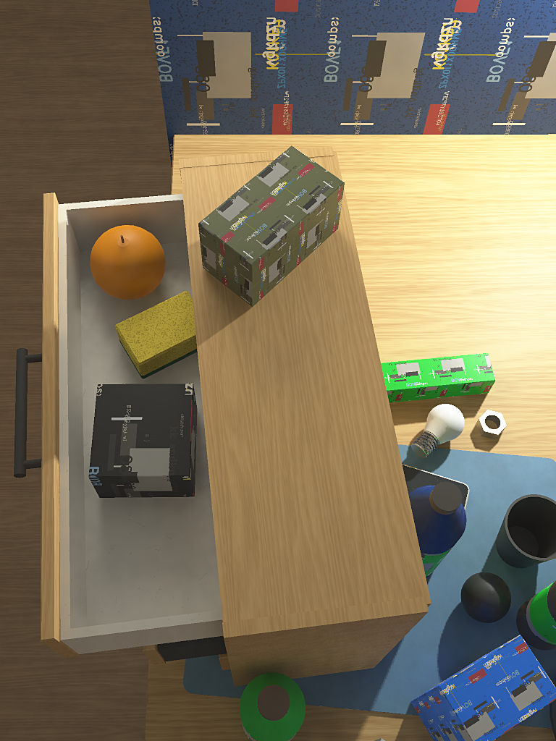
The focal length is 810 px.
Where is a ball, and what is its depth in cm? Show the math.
Pixel: (486, 597)
Endpoints: (485, 572), (485, 622)
Span in pixels = 622 - 572 = 50 px
Real span ≈ 5.6 cm
Distance = focal length × real span / span in pixels = 810 × 5.6 / 50 = 90.7 cm
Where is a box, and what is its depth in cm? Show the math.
Pixel: (438, 377)
Endpoints: (436, 357), (440, 397)
Span in pixels = √((440 - 436)² + (397 - 357)²) = 40 px
Real span ≈ 5.5 cm
Distance = focal length × real span / span in pixels = 810 × 5.5 / 40 = 111.4 cm
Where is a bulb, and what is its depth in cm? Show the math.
Pixel: (439, 429)
Endpoints: (411, 445), (460, 412)
Span in pixels = √((460 - 411)² + (445 - 412)²) = 59 px
Real span ≈ 7.6 cm
Distance = focal length × real span / span in pixels = 810 × 7.6 / 59 = 104.3 cm
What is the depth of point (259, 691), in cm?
77.3
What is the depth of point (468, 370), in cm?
107.4
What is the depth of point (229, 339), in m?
0.743
